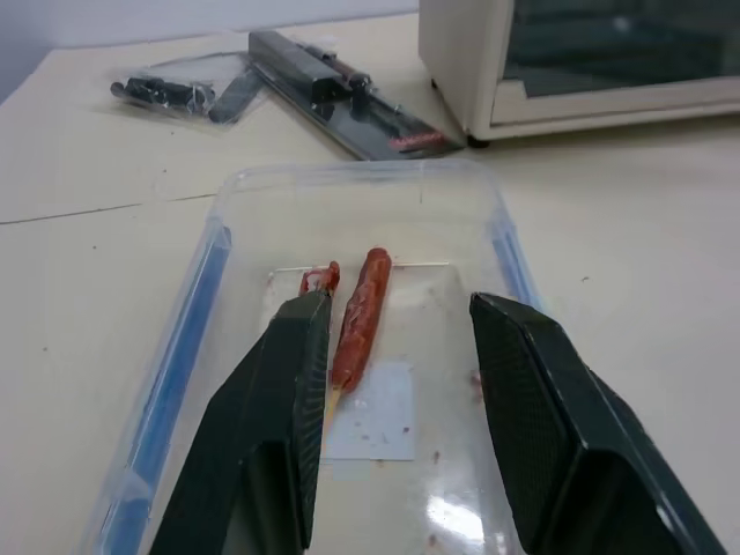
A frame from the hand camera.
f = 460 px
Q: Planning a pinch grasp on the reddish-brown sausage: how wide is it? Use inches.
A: 0.7 inches.
